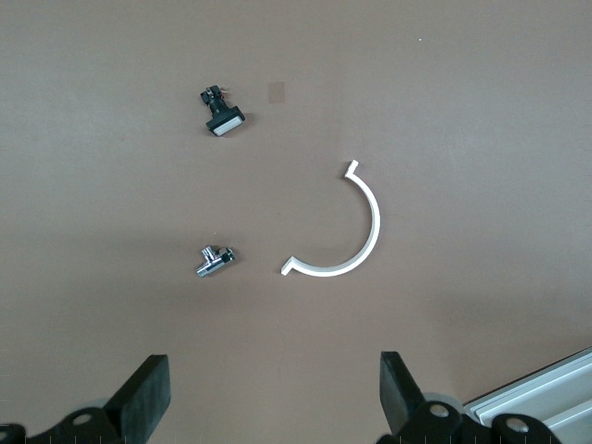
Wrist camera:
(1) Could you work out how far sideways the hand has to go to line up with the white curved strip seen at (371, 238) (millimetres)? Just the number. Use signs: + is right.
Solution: 115
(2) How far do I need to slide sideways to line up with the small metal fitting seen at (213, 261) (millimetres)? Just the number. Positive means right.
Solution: -114
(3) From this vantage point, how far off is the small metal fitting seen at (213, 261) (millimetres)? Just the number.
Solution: 525
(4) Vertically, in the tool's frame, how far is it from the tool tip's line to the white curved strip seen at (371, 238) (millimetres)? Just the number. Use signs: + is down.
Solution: -13
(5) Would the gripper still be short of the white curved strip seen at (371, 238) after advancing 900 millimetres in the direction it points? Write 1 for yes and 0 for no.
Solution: 0
